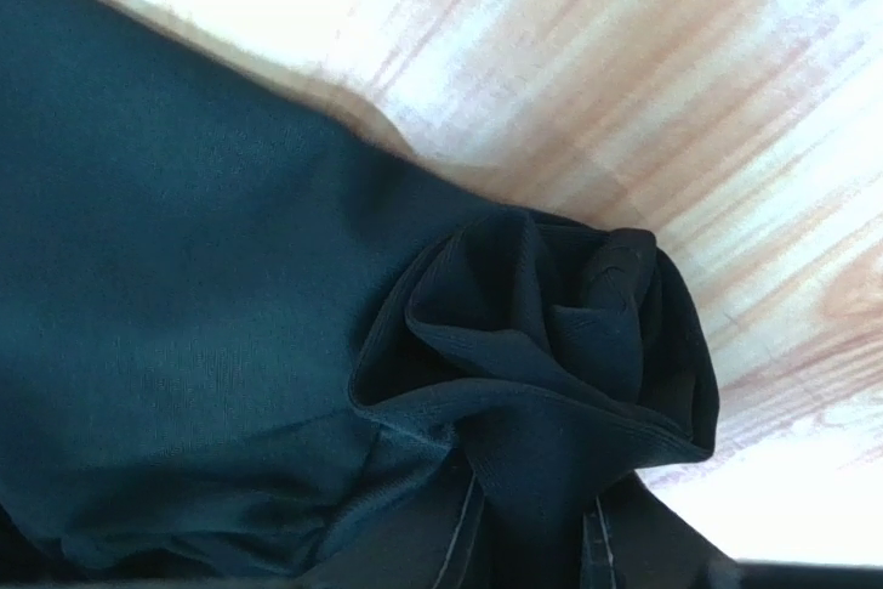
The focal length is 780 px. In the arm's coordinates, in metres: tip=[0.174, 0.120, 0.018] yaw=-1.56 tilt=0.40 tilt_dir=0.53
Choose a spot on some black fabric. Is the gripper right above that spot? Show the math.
Black fabric: pixel (152, 324)
Spot straight below the gripper: (540, 418)
Offset right in the picture ≈ -0.075 m
Offset up in the picture ≈ 0.019 m
Picture right, in the arm's axes = (cos(yaw), sin(yaw)) = (cos(-1.56), sin(-1.56)) = (0.011, -1.000)
Picture up, in the arm's axes = (-sin(yaw), cos(yaw)) = (1.000, 0.011)
Move = offset right · picture right + offset up · picture up = -0.075 · (0.011, -1.000) + 0.019 · (1.000, 0.011) = (0.018, 0.075) m
Goal = tip + move = (0.174, 0.120) + (0.018, 0.075) = (0.192, 0.195) m
Distance to move = √(0.018² + 0.075²) = 0.077 m
Lined up (within 0.02 m)? 0.077 ≥ 0.02, so no
